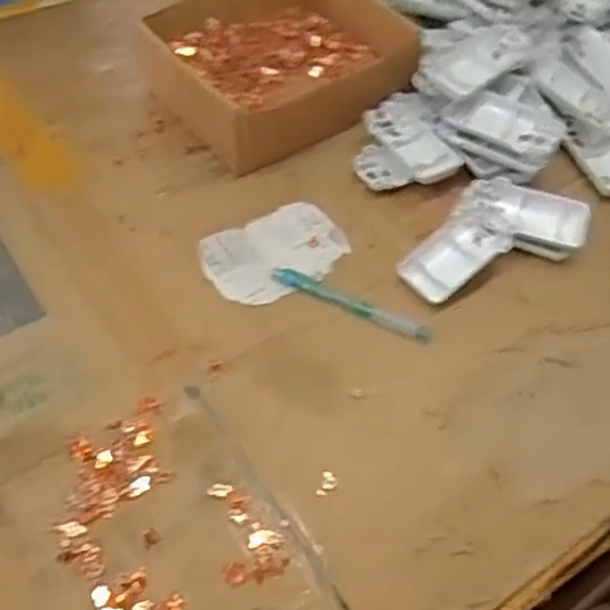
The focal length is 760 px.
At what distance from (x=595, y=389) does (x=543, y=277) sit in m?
0.100

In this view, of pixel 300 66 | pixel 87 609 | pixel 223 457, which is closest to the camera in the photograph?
pixel 87 609

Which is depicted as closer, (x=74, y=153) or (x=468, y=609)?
(x=468, y=609)

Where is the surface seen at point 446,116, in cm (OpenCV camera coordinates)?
(12.2, -16.3, 66.0)

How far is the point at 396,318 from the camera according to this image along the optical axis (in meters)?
0.570

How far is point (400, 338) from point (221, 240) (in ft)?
0.552

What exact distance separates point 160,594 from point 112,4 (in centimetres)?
64.0

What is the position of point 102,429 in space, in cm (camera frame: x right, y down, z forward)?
(-13.6, 8.4, 50.6)

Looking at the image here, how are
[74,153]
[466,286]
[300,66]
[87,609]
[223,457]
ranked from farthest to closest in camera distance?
[300,66] > [74,153] > [466,286] > [223,457] > [87,609]

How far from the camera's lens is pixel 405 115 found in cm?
69.4

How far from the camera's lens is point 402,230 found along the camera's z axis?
629mm

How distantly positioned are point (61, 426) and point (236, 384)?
12.1 cm

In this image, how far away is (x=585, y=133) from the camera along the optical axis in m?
0.694

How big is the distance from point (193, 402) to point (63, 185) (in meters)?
0.239

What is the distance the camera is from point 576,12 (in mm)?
739

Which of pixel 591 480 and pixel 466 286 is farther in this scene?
pixel 466 286

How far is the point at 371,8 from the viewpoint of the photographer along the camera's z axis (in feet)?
2.349

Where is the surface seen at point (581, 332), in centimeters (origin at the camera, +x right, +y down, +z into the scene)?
(20.9, 2.1, 57.8)

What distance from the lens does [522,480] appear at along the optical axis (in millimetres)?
508

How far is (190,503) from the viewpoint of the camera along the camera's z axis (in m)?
0.480

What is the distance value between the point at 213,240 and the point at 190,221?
2.9 cm

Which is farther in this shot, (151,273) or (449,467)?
(151,273)

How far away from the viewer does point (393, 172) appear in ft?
2.138
